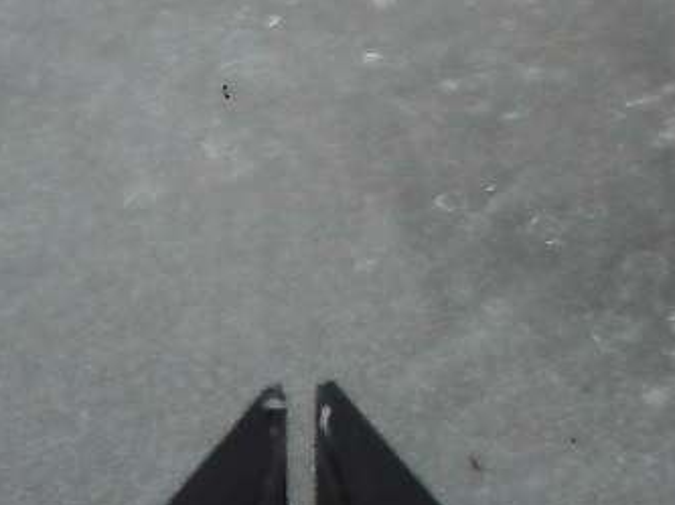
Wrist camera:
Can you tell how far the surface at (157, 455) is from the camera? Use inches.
11.1 in
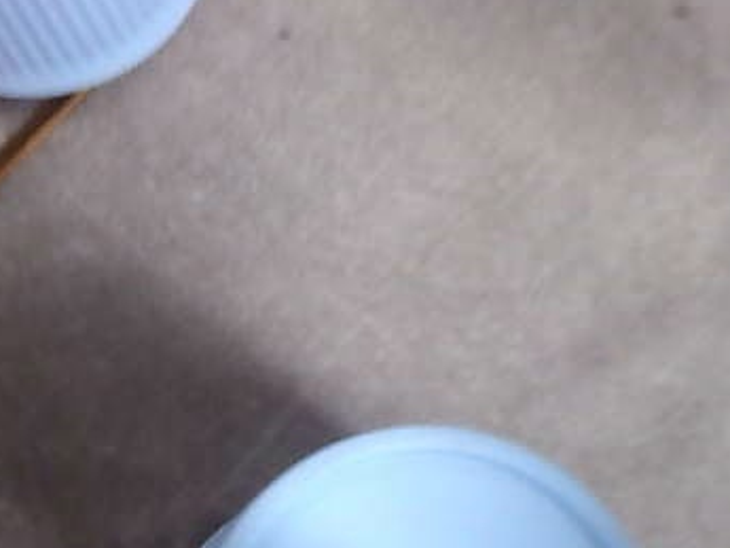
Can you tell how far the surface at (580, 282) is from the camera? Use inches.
10.9 in
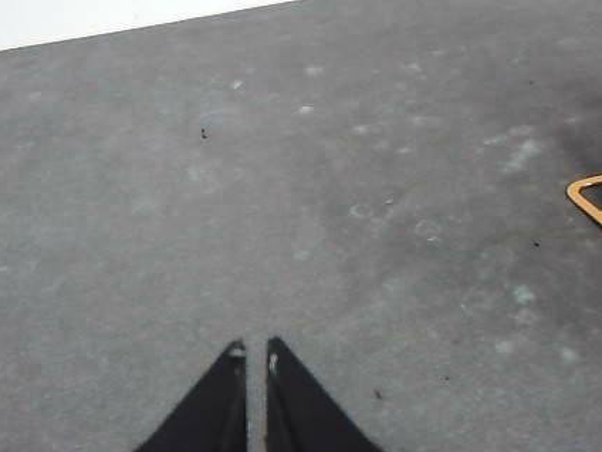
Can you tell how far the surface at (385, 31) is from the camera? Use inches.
23.1 in
